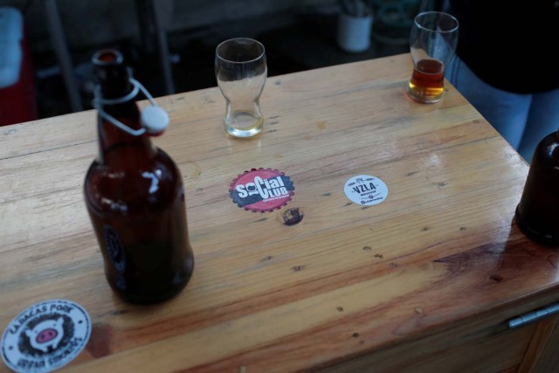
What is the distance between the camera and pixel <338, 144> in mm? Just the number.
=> 1150
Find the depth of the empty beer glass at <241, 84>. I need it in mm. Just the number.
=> 1137
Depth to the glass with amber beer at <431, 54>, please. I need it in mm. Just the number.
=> 1236
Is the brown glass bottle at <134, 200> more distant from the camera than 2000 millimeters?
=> No.
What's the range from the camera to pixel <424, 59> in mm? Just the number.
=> 1243
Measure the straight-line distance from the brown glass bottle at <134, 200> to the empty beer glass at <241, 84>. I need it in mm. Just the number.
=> 327
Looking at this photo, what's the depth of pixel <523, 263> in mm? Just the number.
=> 974
